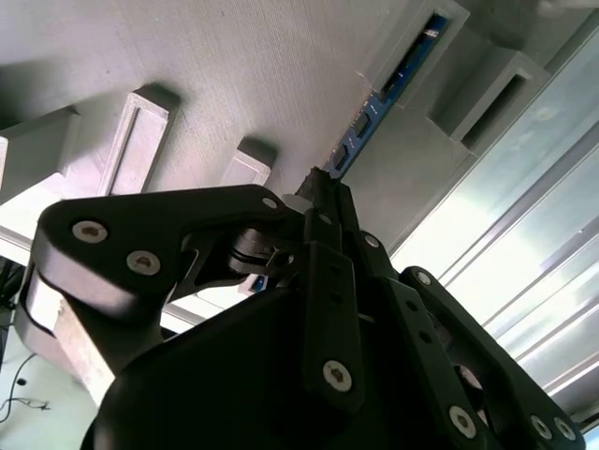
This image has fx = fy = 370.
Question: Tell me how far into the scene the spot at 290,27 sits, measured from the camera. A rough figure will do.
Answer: From where the picture was taken, the spot at 290,27 is about 14cm away.

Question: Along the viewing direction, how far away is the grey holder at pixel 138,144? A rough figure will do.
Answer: From where the picture was taken, the grey holder at pixel 138,144 is about 16cm away.

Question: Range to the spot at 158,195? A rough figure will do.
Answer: Along the camera's viewing axis, the spot at 158,195 is 9cm out.

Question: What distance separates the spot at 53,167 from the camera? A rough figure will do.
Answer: Relative to the camera, the spot at 53,167 sits at a depth of 17cm.

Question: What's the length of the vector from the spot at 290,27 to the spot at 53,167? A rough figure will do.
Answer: Taking depth into account, the spot at 290,27 and the spot at 53,167 are 12cm apart.

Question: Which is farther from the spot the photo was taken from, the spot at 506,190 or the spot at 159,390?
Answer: Between the spot at 159,390 and the spot at 506,190, the one that lies farther from the camera is the spot at 506,190.

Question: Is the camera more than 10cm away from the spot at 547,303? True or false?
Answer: True

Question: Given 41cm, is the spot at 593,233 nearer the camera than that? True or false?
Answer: True

